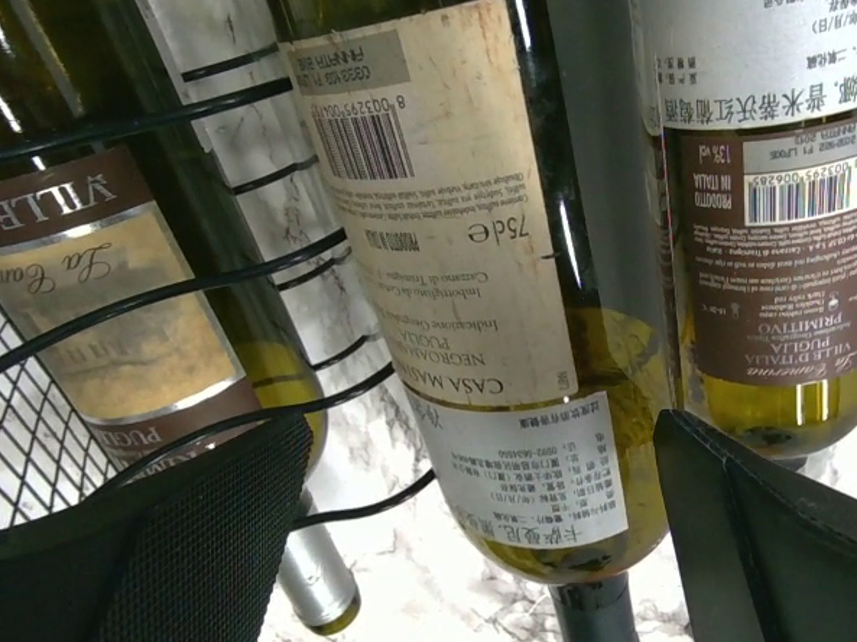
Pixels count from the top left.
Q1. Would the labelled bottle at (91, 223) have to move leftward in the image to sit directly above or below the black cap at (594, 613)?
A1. No.

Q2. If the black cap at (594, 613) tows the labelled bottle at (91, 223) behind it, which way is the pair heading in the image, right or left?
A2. Right.

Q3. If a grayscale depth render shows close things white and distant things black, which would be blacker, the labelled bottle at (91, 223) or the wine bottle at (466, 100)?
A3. The labelled bottle.

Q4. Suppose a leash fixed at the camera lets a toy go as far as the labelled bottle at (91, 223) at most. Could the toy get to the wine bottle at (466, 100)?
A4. Yes.

